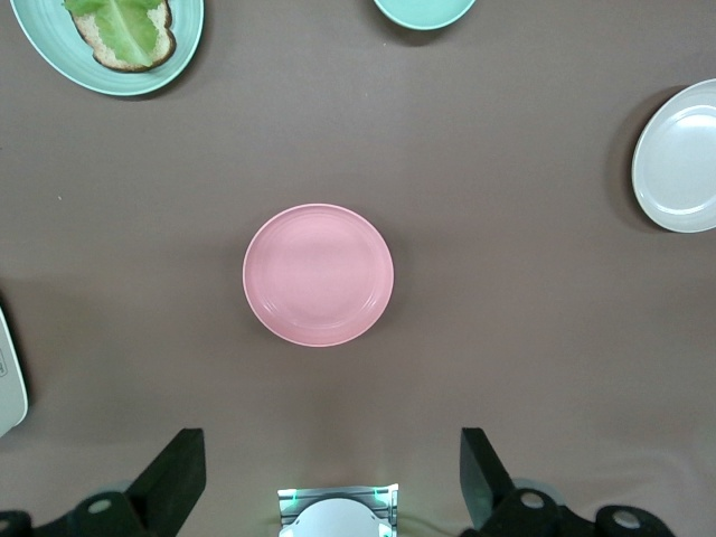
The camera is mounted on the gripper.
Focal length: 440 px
the spot at column 200, row 408 camera distance: 64.3 cm
further back: the spot at column 537, row 227 or the spot at column 644, row 518: the spot at column 537, row 227
the spot at column 304, row 63 distance to camera: 51.9 cm
